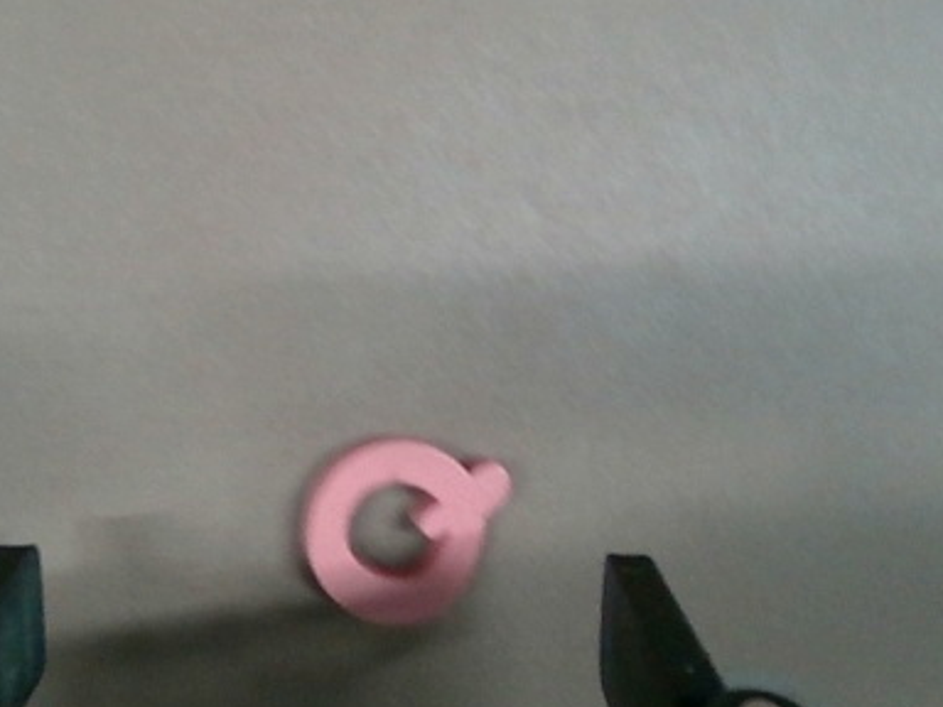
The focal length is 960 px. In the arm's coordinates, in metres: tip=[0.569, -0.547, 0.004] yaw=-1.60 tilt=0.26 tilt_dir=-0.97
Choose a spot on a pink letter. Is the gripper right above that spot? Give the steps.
Pink letter: at (401, 529)
Spot straight below the gripper: (320, 593)
Error right in the picture ≈ 0.017 m
Error up in the picture ≈ 0.008 m
Picture right, in the arm's axes = (cos(yaw), sin(yaw)) = (cos(-1.60), sin(-1.60)) = (-0.029, -1.000)
Picture up, in the arm's axes = (-sin(yaw), cos(yaw)) = (1.000, -0.029)
Move = error right * picture right + error up * picture up = 0.017 * (-0.029, -1.000) + 0.008 * (1.000, -0.029) = (0.008, -0.017) m
Goal = tip + move = (0.569, -0.547) + (0.008, -0.017) = (0.577, -0.564) m
Distance to move = sqrt(0.008^2 + (-0.017)^2) = 0.019 m
Lined up (within 0.02 m)? 0.019 < 0.02, so yes
